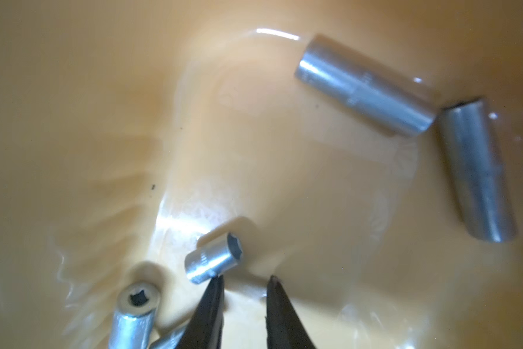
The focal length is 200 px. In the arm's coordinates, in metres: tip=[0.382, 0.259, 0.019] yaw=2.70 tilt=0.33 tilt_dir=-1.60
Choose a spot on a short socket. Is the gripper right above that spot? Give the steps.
Short socket: at (214, 259)
Where the gripper would land: (244, 284)
Error right in the picture: about -0.013 m
Error up in the picture: about 0.016 m
Picture right, in the arm's axes = (cos(yaw), sin(yaw)) = (cos(2.70), sin(2.70)) = (-0.904, 0.427)
Picture up, in the arm's axes = (-sin(yaw), cos(yaw)) = (-0.427, -0.904)
Move = error right * picture right + error up * picture up = -0.013 * (-0.904, 0.427) + 0.016 * (-0.427, -0.904) = (0.005, -0.020) m
New position = tip + move = (0.382, 0.259) + (0.005, -0.020) = (0.387, 0.239) m
Distance to move = sqrt(0.005^2 + (-0.020)^2) = 0.021 m
Lined up (within 0.02 m)? 0.021 >= 0.02, so no
